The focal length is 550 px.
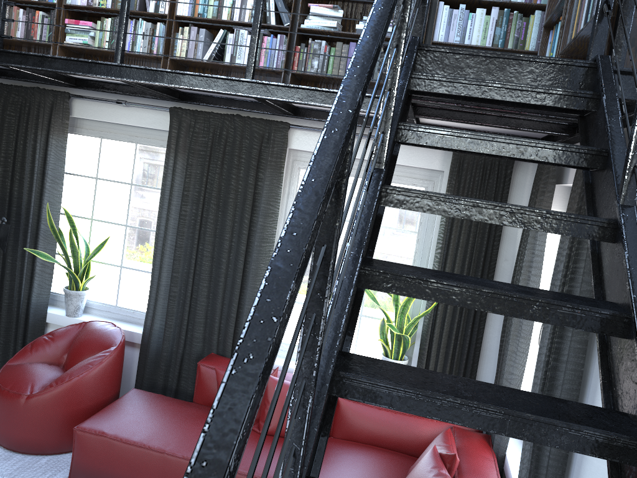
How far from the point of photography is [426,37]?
371 cm

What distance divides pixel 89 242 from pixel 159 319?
3.17 ft

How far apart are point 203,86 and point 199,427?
2.09m

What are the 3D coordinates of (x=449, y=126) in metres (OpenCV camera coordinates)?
(0.89, -0.61, 3.73)

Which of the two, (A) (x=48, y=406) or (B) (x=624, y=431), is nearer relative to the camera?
(B) (x=624, y=431)

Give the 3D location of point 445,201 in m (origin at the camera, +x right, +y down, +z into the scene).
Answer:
(0.31, -0.04, 1.33)

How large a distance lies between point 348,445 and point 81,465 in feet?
5.32

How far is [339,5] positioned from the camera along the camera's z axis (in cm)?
392

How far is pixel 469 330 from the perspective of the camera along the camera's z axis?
147 inches

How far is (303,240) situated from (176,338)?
3890 mm

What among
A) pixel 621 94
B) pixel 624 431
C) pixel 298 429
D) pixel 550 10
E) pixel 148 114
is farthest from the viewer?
pixel 148 114

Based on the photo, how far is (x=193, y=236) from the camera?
4.16m

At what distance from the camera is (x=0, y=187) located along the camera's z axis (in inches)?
175

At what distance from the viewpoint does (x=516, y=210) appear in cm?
129

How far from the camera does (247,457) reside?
3218 mm

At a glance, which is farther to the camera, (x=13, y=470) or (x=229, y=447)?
(x=13, y=470)

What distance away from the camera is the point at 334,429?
12.1 feet

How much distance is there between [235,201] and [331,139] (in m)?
3.38

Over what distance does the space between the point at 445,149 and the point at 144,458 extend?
2.65 m

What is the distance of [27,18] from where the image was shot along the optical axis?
4.15 m

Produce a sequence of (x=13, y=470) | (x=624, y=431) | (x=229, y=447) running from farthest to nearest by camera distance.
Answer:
(x=13, y=470), (x=624, y=431), (x=229, y=447)

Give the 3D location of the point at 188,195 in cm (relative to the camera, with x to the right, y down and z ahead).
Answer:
(-97, -16, 411)

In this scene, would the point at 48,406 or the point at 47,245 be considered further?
the point at 47,245
